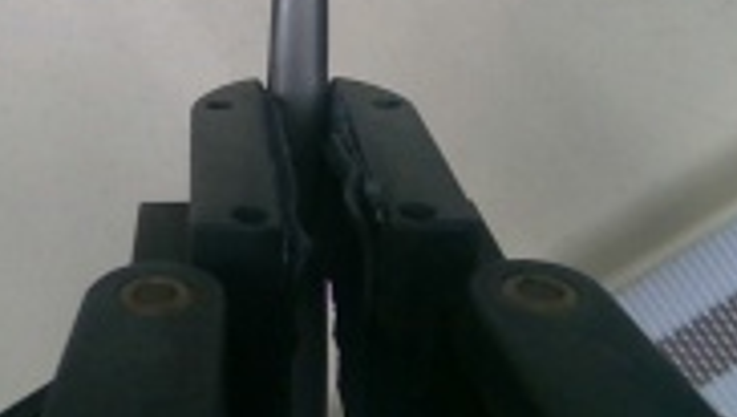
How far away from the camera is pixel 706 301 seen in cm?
18.3

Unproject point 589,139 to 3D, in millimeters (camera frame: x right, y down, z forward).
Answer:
(41, -14, 177)

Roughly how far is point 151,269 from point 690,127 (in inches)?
5.07

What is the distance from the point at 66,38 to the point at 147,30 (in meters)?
0.018

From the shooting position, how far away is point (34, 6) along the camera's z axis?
178mm

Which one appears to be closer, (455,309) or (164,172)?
(455,309)

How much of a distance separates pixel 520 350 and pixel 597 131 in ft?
0.381

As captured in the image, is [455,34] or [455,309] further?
[455,34]

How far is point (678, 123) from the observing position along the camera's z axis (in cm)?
17.5

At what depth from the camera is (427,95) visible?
0.177 m

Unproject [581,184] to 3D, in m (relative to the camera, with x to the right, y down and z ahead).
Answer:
(0.040, -0.005, 0.179)

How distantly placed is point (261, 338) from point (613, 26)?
120 mm

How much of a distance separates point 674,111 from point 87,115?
117 mm

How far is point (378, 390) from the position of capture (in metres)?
0.081

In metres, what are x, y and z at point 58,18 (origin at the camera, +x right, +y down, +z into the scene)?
(-0.066, -0.040, 0.178)

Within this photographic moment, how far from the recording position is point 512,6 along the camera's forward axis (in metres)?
0.174

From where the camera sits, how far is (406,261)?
78 millimetres

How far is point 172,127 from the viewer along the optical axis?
0.181 m

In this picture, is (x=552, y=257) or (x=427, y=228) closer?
(x=427, y=228)

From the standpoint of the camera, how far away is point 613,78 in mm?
175
